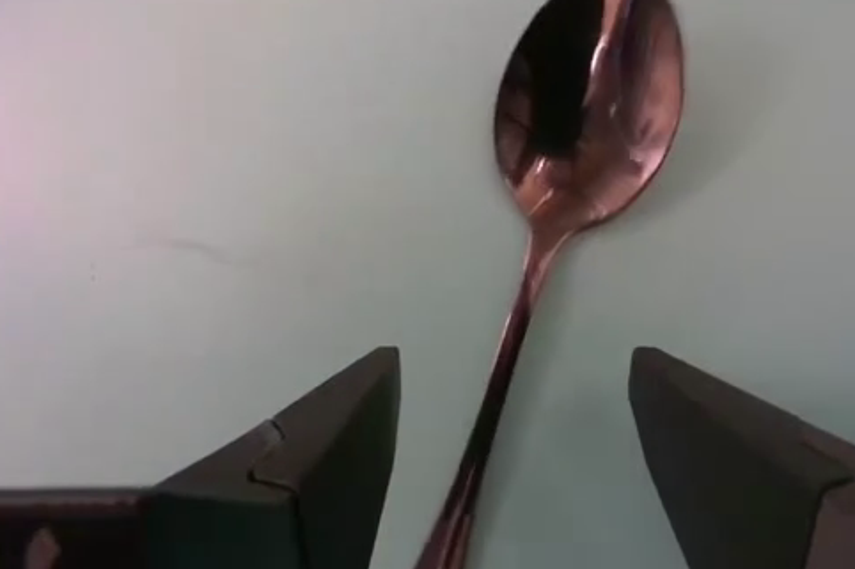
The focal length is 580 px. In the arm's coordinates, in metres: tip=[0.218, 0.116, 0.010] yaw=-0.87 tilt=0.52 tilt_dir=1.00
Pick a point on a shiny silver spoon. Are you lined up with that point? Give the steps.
Shiny silver spoon: pixel (591, 89)
Going straight down, the gripper lands at: (525, 368)
Gap right in the picture ≈ 0.016 m
Gap up in the picture ≈ 0.058 m
Picture right, in the arm's axes = (cos(yaw), sin(yaw)) = (cos(-0.87), sin(-0.87)) = (0.645, -0.764)
Picture up, in the arm's axes = (-sin(yaw), cos(yaw)) = (0.764, 0.645)
Move = gap right * picture right + gap up * picture up = 0.016 * (0.645, -0.764) + 0.058 * (0.764, 0.645) = (0.055, 0.025) m
Target = tip + move = (0.218, 0.116) + (0.055, 0.025) = (0.273, 0.141) m
Length of the move = sqrt(0.055^2 + 0.025^2) = 0.060 m
Lined up (within 0.02 m)? 0.060 >= 0.02, so no
